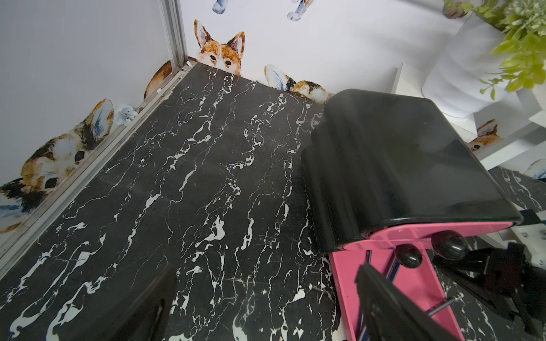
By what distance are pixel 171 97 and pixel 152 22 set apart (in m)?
0.18

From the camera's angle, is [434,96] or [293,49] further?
[293,49]

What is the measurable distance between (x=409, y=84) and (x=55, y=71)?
2.032 feet

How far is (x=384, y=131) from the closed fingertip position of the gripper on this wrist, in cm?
22.9

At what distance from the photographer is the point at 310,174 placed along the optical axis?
1.188 ft

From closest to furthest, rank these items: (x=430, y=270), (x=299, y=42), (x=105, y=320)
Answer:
(x=105, y=320) → (x=430, y=270) → (x=299, y=42)

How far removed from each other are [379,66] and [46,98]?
671mm

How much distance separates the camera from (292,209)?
36.8 cm

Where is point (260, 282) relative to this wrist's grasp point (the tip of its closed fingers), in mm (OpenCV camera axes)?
(-11, 115, 197)

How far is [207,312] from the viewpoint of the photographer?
0.860 feet

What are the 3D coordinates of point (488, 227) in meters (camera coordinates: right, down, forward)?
(0.245, 0.063, 0.211)

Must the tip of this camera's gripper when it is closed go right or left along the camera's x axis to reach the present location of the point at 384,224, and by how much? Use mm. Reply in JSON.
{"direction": "right", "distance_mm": 117}

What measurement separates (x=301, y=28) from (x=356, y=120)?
330 millimetres

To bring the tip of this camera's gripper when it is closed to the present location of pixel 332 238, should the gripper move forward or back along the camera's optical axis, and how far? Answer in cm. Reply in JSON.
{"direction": "forward", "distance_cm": 18.4}

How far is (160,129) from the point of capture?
1.355 ft

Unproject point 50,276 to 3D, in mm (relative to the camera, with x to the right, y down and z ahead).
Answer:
(-289, 137, 253)

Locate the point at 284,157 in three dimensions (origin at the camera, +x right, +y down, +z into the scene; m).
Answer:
(0.040, -0.021, 0.433)

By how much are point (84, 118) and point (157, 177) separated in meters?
0.18

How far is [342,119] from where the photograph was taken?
0.911 feet

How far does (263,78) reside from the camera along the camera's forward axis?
1.921ft

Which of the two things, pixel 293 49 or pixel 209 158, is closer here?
pixel 209 158

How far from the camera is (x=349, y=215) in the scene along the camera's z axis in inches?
9.72

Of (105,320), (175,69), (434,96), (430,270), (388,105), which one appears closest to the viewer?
(105,320)

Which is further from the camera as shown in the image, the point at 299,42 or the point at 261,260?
the point at 299,42

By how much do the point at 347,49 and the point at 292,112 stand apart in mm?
192

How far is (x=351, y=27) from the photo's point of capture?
17.23 inches

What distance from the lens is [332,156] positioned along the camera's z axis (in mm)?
307
